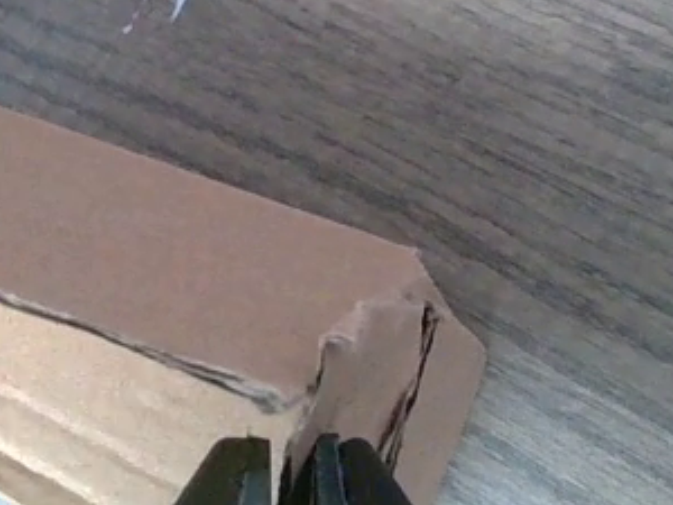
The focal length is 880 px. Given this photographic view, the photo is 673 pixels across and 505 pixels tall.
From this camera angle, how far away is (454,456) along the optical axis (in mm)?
212

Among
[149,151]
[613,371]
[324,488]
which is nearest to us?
[324,488]

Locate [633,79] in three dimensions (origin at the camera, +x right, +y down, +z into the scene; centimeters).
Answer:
(7.1, -4.2, 21.2)

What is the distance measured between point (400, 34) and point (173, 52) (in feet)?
0.208

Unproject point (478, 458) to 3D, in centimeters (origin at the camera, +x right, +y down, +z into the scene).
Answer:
(3.3, 4.7, 21.1)

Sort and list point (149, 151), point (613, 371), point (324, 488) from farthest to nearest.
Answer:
point (149, 151) > point (613, 371) > point (324, 488)

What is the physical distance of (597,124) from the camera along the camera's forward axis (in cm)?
21.3

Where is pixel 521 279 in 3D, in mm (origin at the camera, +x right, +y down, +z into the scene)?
(44, 6, 213)

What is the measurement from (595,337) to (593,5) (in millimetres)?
81

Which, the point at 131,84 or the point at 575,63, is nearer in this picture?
the point at 575,63

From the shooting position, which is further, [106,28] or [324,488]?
[106,28]

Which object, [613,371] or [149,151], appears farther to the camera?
[149,151]

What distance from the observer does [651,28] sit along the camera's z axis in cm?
21.2

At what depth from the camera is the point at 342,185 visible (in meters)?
0.225

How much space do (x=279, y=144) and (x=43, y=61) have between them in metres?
0.078

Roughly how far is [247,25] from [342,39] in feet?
0.089

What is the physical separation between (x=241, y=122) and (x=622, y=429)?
120 millimetres

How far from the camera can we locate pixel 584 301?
0.688 feet

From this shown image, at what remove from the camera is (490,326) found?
0.700ft

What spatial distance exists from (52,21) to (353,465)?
20.3 cm

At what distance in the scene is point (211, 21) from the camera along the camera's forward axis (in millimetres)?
237

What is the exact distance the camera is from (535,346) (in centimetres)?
21.1

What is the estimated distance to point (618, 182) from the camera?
0.211 meters
